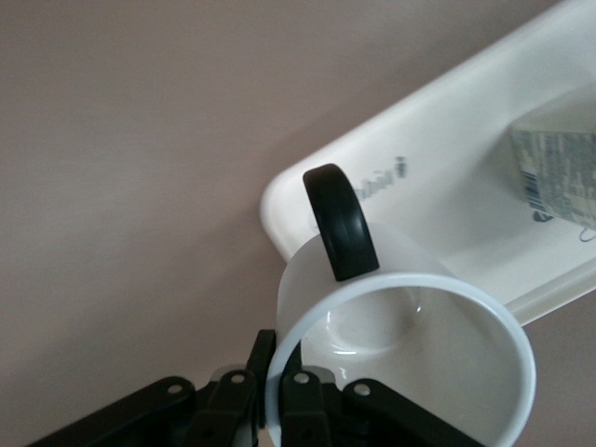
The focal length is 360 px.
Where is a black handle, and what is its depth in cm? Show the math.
Position in the image: (333, 200)
Endpoints: (322, 165), (359, 275)
Size in pixels = √((359 − 322)² + (275 − 165)²) = 116 px
Actual size ≈ 3.8 cm
Distance from the camera = focal length × actual size / size in pixels = 360 × 3.8 / 116 = 11.8 cm
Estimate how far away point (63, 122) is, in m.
0.26
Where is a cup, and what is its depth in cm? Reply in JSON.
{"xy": [371, 307], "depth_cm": 20.4}
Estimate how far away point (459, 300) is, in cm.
16.5
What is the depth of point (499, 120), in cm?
27.3
